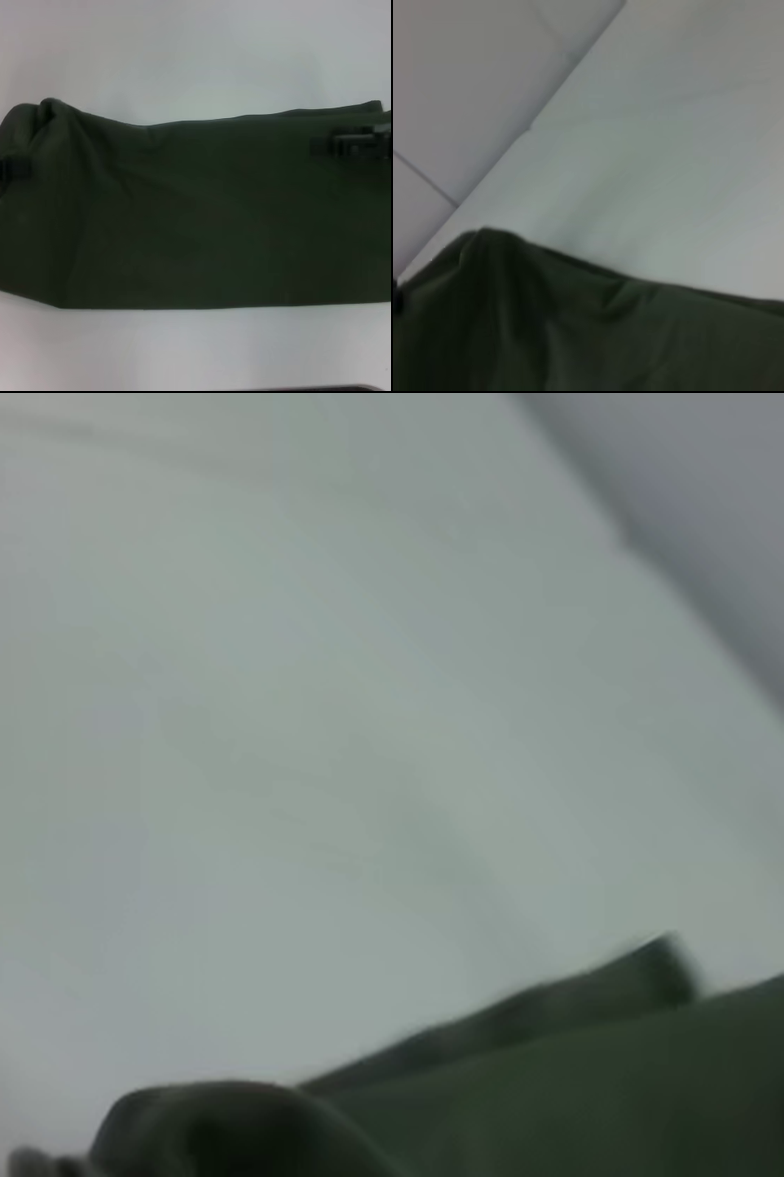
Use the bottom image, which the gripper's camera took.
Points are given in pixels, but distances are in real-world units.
Estimate the distance that separates point (614, 720) and point (577, 1032).
Answer: 270 mm
Based on this photo, what's the distance between point (135, 650) and point (335, 944)?
Answer: 108 mm
From this vantage point, how far off is point (667, 1057)?
Answer: 508 mm
